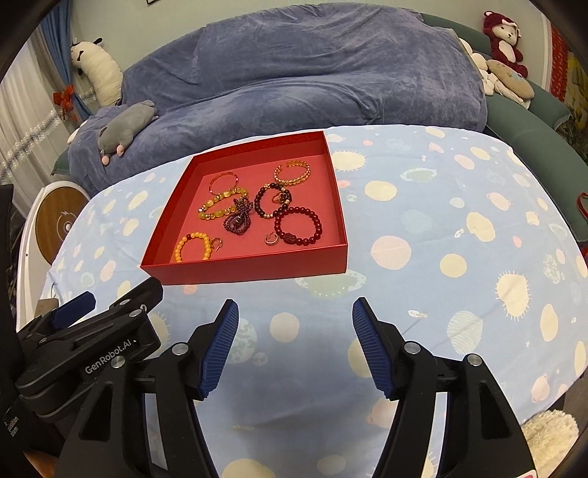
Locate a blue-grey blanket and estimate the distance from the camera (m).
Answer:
(294, 73), 0.919 m

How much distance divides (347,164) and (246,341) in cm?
30.2

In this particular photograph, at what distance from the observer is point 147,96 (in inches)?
40.63

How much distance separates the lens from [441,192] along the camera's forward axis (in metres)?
0.283

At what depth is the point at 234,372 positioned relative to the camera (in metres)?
0.193

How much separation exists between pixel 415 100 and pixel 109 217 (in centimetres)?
112.0

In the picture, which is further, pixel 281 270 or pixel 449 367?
pixel 281 270

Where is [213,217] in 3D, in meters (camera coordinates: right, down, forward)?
(-0.122, -0.045, 0.322)

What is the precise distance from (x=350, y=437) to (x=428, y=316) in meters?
0.136

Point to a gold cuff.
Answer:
(293, 172)

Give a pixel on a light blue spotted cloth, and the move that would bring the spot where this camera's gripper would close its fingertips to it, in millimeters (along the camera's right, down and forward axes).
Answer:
(441, 220), offset (191, -72, 126)

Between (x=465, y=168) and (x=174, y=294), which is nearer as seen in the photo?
(x=174, y=294)

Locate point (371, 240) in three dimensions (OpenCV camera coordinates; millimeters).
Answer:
(90, -8, 257)

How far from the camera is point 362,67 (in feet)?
2.805

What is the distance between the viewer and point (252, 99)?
2.617 feet

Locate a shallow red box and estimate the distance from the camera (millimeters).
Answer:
[257, 268], 226 millimeters

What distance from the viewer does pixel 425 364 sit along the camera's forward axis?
0.066 metres

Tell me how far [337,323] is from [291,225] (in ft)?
0.456

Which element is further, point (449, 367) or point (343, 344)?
point (343, 344)

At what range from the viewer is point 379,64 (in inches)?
32.23

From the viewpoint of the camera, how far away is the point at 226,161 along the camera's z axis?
15.07 inches

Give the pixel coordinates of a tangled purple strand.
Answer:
[238,217]
